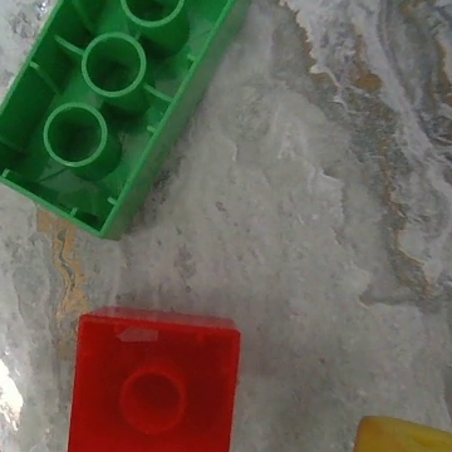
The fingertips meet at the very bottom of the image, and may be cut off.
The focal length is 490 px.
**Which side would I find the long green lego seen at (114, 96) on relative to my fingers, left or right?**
left

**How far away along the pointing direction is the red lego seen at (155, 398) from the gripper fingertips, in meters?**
approx. 0.007 m

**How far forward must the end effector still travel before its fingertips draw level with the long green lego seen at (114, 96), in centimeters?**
approx. 3.3 cm

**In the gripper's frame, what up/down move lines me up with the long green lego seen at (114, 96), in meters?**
0.059 m up

